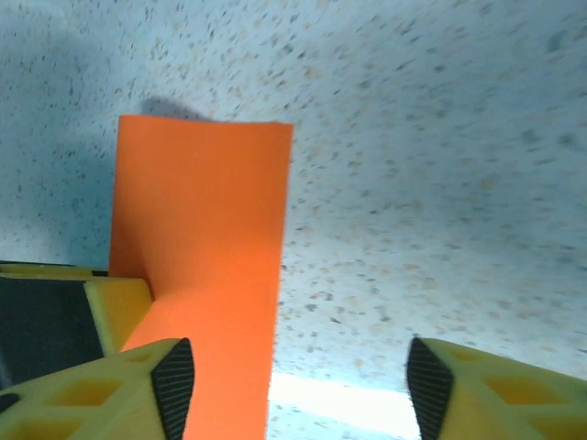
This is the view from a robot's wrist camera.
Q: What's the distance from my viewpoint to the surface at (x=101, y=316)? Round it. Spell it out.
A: Six inches.
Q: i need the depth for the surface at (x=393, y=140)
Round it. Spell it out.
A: Five inches.
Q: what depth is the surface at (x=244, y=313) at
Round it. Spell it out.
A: Seven inches.
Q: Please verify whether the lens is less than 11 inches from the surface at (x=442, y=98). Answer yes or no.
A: Yes.
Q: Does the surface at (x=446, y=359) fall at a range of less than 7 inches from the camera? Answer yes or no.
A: Yes.
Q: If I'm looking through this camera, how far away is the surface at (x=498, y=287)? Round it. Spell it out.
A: Five inches.
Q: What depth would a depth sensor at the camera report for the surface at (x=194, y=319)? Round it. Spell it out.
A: Seven inches.
